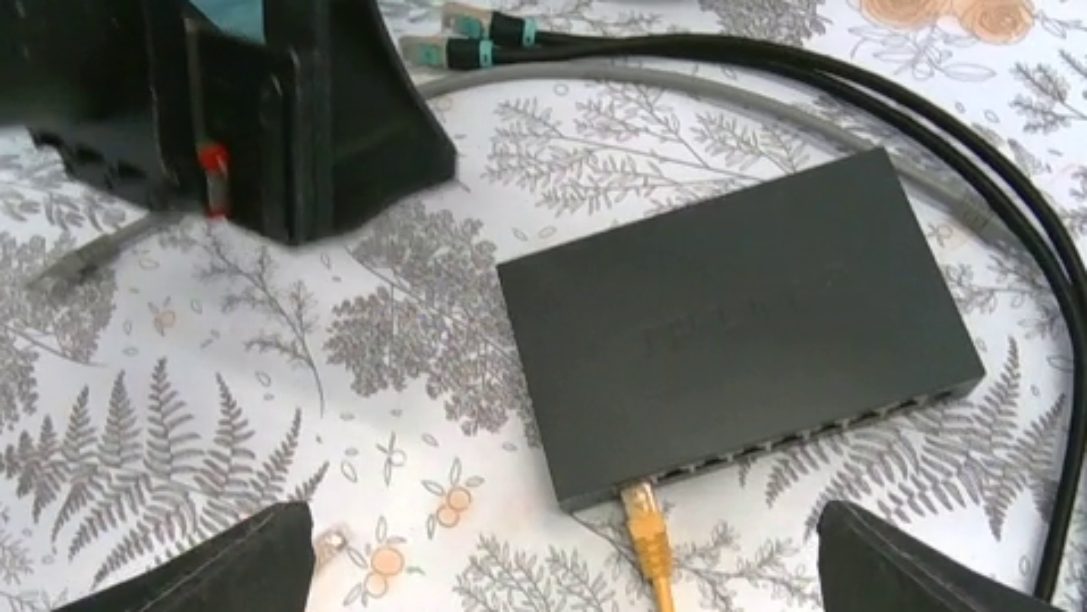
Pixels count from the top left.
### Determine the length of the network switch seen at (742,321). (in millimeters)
158 millimeters

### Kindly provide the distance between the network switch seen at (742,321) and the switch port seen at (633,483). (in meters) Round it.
0.07 meters

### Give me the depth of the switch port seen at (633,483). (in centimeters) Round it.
32 centimeters

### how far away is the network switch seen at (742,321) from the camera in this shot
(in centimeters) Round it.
33 centimeters

